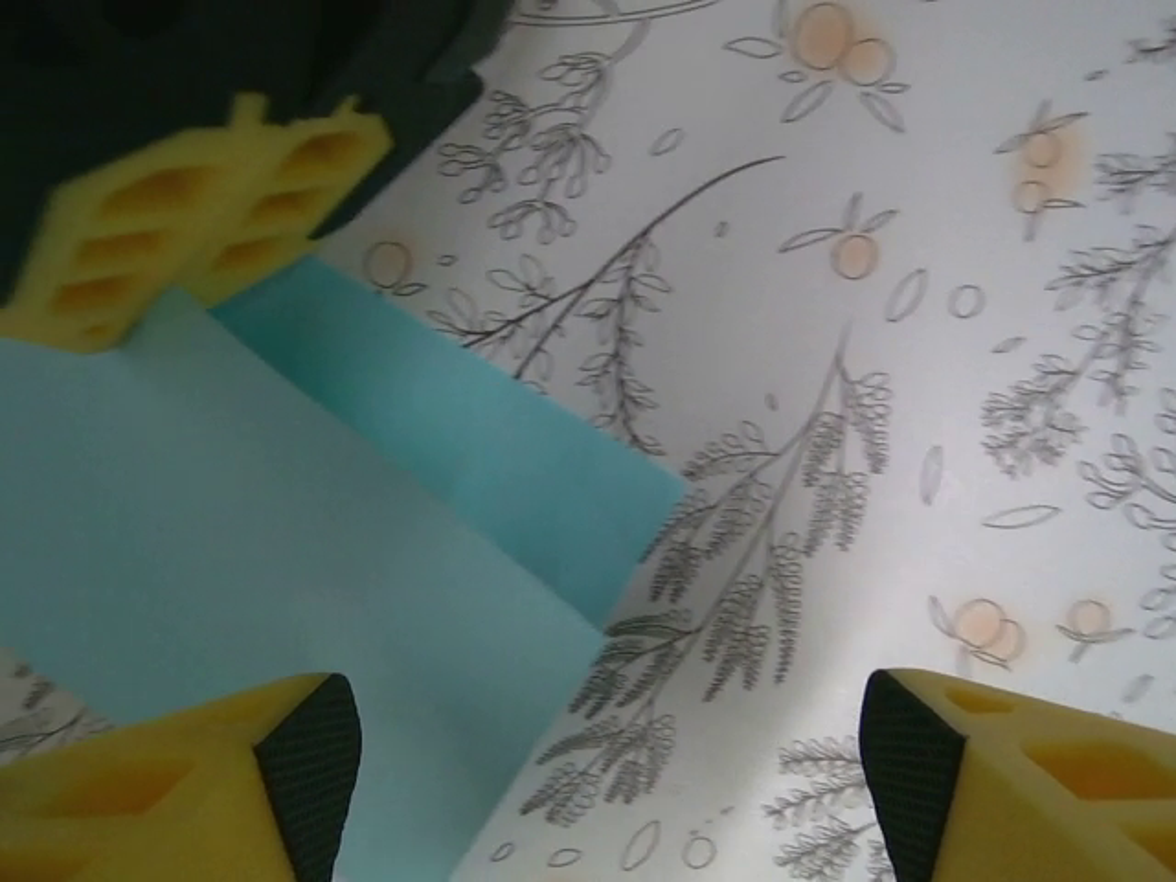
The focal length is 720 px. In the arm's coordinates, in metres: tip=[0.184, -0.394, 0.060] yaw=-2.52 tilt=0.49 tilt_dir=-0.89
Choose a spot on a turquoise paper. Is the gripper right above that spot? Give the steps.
Turquoise paper: pixel (574, 504)
Spot straight below the gripper: (614, 628)
Gap right in the image ≈ -0.008 m
Gap up in the image ≈ 0.024 m
Image right, in the arm's axes = (cos(yaw), sin(yaw)) = (cos(-2.52), sin(-2.52)) = (-0.813, -0.582)
Image up, in the arm's axes = (-sin(yaw), cos(yaw)) = (0.582, -0.813)
Move = gap right × image right + gap up × image up = -0.008 × (-0.813, -0.582) + 0.024 × (0.582, -0.813) = (0.020, -0.015) m
Target = tip + move = (0.184, -0.394) + (0.020, -0.015) = (0.204, -0.409) m
Length of the move = √(0.020² + (-0.015)²) = 0.025 m
Lined up (within 0.02 m)? 0.025 ≥ 0.02, so no
